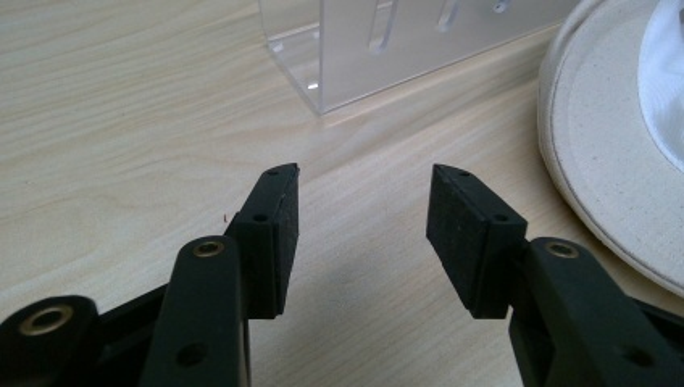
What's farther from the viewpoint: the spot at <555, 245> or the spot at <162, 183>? The spot at <162, 183>
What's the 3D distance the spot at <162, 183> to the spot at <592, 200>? 17.8 cm
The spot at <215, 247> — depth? 7.3 cm
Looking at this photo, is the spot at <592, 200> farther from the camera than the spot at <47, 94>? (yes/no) No
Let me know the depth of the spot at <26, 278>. 12.5 cm
